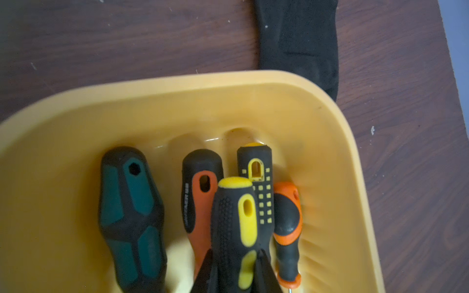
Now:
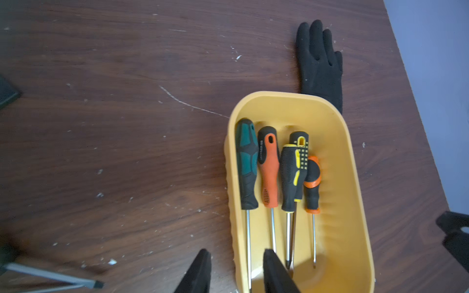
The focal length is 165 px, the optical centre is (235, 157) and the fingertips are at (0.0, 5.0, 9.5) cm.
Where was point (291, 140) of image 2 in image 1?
[239, 165]
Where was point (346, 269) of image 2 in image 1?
out of view
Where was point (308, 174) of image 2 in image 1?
[277, 223]
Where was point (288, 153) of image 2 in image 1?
[226, 209]
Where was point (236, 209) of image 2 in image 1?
out of view
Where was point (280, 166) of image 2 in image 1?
[211, 247]
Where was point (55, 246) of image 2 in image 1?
out of view
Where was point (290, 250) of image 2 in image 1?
out of view
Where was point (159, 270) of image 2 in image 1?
out of view
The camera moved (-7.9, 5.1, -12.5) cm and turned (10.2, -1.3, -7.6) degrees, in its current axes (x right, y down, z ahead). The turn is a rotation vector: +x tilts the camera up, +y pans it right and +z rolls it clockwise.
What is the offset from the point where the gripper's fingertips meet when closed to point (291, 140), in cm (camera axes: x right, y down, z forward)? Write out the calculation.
Same point in image 1: (239, 165)
Lens distortion: small
Corrected for the turn = (239, 165) rotated by (-10.2, 1.3, 7.6) degrees = (240, 196)
Shift in y = 196 - 140 = 56 px
Pixels from centre = 196 - 157 = 39 px
Depth = (focal length × move down - pixels from centre × move ahead) / shift = (165 × 5.1 - 39 × (-12.5)) / 56 = (841.5 - (-487.5)) / 56 = 1329 / 56 = 23.7 cm
Right of the camera ≈ 8.1 cm
Down from the camera ≈ -2.3 cm
Offset = (right, down, depth) - fingertips = (8.1, -2.3, 23.7) - (0.0, 5.0, 9.5) = (8.1, -7.3, 14.2) cm
Would closing now pinch that exact spot? no
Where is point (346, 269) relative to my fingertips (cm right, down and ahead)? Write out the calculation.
Same point in image 1: out of view, so can't triangulate
Depth by eye ≈ 21.5 cm
Right of the camera ≈ 14.6 cm
Down from the camera ≈ 13.6 cm
Offset = (right, down, depth) - fingertips = (14.6, 13.6, 21.5) - (0.0, 5.0, 9.5) = (14.6, 8.6, 12.0) cm
Would closing now pinch that exact spot? no
